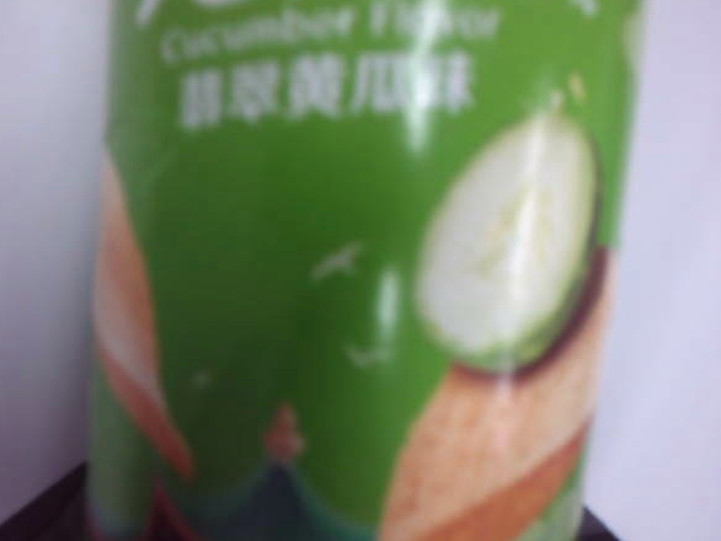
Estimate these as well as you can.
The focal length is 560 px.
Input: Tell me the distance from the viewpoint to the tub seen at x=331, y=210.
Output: 55 mm
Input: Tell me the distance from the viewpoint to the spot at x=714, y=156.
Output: 139 mm
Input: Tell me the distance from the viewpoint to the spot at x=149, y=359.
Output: 63 mm
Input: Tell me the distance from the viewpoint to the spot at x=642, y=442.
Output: 143 mm
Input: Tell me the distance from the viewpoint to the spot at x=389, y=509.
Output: 58 mm
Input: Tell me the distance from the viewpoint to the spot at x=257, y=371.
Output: 58 mm
